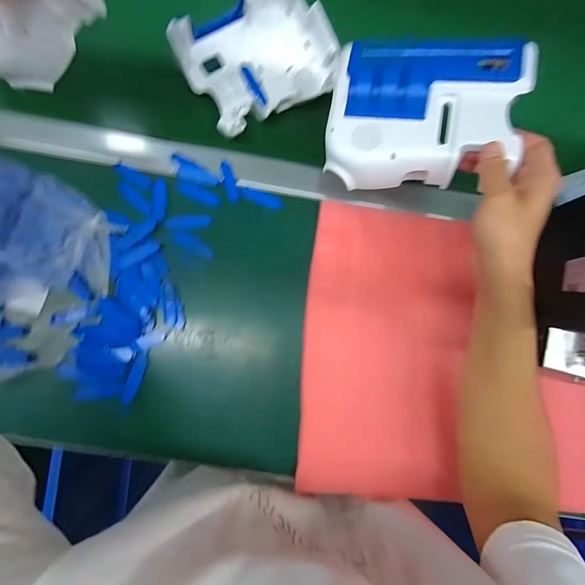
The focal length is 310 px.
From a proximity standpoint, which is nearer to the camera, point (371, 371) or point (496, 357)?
point (496, 357)

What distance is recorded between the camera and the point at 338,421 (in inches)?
14.12

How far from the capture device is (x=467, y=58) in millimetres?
274

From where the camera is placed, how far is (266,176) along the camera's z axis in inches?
17.28

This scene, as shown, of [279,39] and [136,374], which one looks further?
[279,39]

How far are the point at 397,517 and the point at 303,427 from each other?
0.132m

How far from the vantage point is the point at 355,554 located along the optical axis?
289 millimetres

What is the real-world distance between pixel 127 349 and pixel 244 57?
403 millimetres

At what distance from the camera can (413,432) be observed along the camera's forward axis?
0.357m

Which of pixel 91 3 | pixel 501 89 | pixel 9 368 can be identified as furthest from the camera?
pixel 9 368

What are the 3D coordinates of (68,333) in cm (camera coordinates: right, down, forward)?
(-26.3, 4.8, 36.0)

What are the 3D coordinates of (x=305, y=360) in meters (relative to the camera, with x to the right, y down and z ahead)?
(0.015, 0.083, 0.375)

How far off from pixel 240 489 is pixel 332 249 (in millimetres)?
279

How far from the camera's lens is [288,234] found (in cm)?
38.9

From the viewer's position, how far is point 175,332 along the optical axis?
1.219ft

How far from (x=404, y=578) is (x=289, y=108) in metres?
0.517

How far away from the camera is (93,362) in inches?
14.05

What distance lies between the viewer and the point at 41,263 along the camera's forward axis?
0.362 m

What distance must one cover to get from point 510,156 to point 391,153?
10.1 centimetres

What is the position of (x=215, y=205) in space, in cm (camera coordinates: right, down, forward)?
(-9.7, -11.0, 38.9)

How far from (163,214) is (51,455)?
44.9 centimetres

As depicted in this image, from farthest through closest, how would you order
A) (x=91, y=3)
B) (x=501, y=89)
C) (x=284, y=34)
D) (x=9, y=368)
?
(x=284, y=34)
(x=9, y=368)
(x=501, y=89)
(x=91, y=3)
